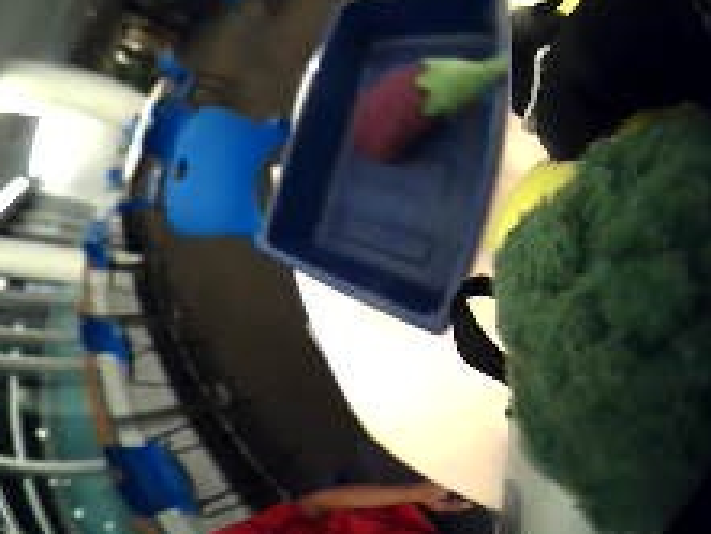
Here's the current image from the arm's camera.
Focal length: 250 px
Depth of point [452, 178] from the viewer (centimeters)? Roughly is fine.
Close to 30 centimeters.

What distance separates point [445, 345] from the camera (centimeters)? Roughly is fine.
31 centimeters or so.

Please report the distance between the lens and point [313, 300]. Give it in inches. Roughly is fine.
16 inches.

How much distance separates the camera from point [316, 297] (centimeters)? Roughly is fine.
39 centimeters.

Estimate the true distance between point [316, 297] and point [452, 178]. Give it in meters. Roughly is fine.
About 0.26 meters apart.

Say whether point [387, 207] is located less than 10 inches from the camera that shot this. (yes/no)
No.

